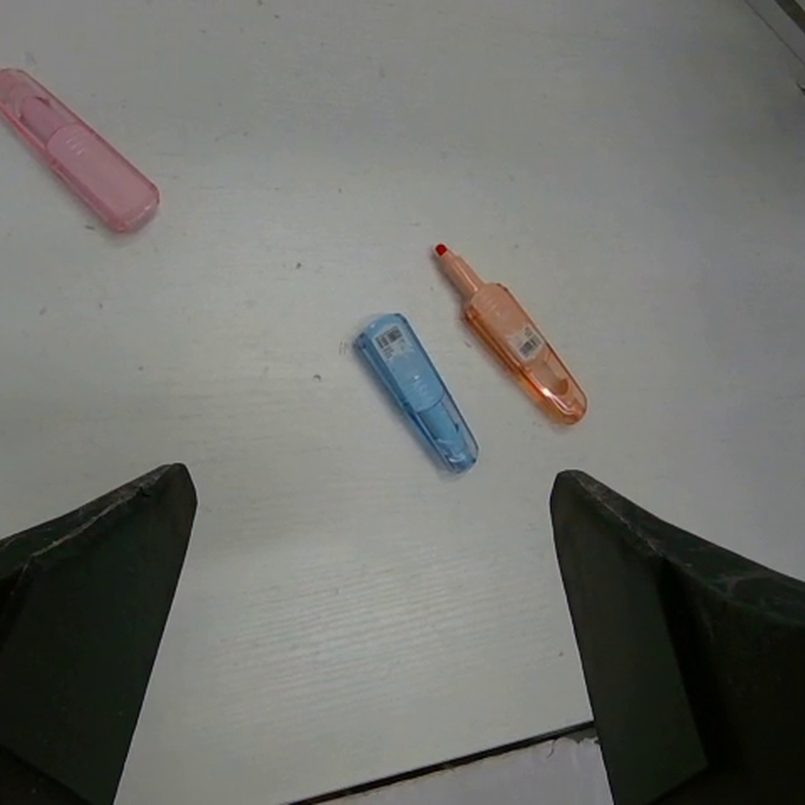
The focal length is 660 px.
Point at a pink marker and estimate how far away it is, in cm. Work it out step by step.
Location: (88, 163)
Opposite edges: (51, 166), (89, 128)
Apparent span = sqrt((89 - 51)**2 + (166 - 128)**2) = 54 px
True span ~ 2.4 cm
Depth = focal length * true span / apparent span = 660 * 2.4 / 54 = 29.3 cm
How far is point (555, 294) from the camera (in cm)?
36.3
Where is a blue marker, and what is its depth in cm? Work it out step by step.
Location: (389, 344)
Opposite edges: (372, 322), (472, 463)
Apparent span = sqrt((472 - 372)**2 + (463 - 322)**2) = 173 px
True span ~ 8.4 cm
Depth = focal length * true span / apparent span = 660 * 8.4 / 173 = 32.0 cm
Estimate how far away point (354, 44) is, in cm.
34.4
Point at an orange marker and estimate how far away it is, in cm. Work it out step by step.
Location: (493, 311)
Opposite edges: (436, 247), (583, 417)
Apparent span = sqrt((583 - 436)**2 + (417 - 247)**2) = 225 px
True span ~ 11.8 cm
Depth = focal length * true span / apparent span = 660 * 11.8 / 225 = 34.6 cm
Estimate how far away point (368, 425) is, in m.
0.32
